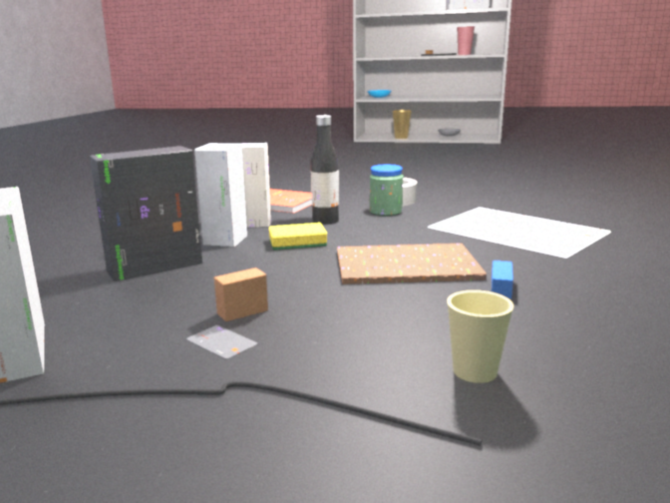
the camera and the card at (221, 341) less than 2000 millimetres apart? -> Yes
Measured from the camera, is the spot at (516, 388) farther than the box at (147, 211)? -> No
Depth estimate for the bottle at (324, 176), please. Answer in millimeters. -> 1259 millimetres
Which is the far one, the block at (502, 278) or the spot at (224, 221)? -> The spot at (224, 221)
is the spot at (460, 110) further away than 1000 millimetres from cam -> Yes
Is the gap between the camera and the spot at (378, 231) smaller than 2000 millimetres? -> Yes
